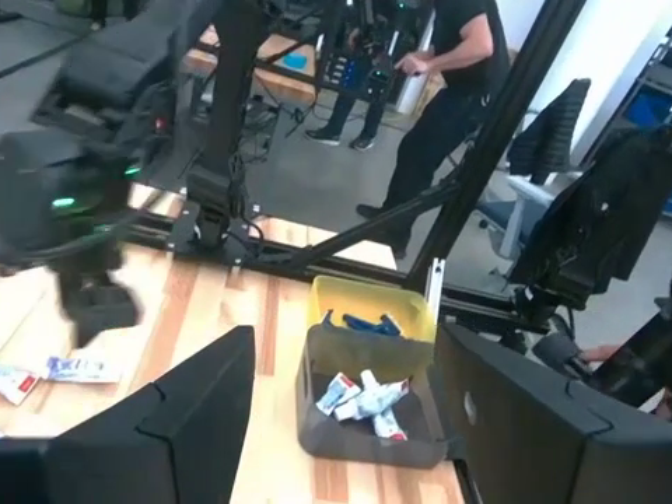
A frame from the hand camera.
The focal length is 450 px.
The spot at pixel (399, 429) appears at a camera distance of 56 cm.
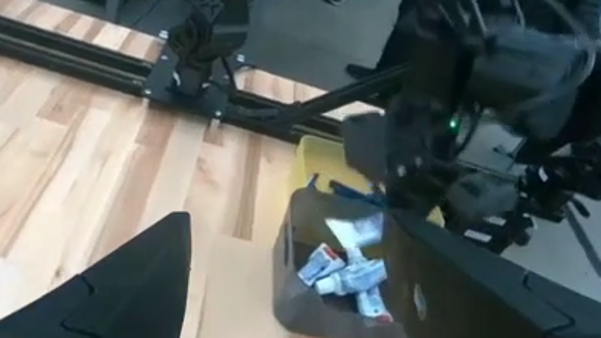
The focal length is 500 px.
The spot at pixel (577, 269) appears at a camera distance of 234 cm.
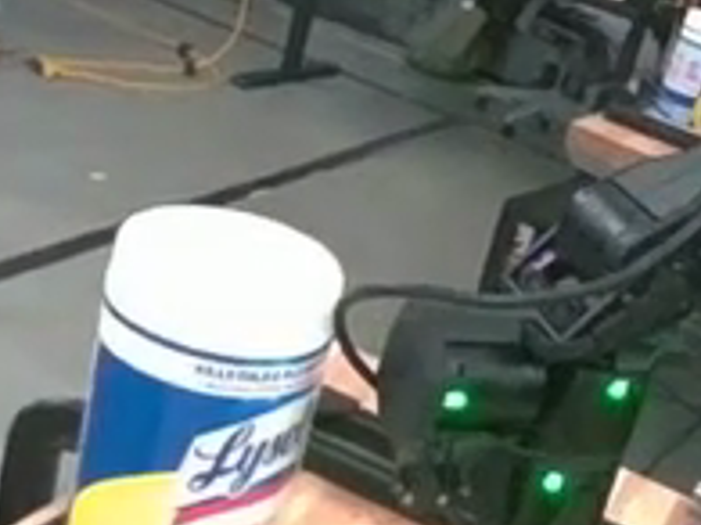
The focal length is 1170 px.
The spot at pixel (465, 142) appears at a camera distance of 508 cm.
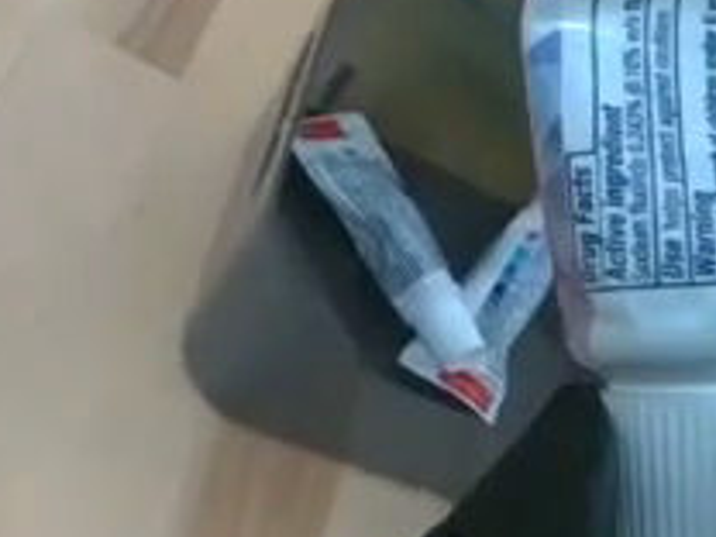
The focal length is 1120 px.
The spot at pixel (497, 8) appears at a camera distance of 35 cm.
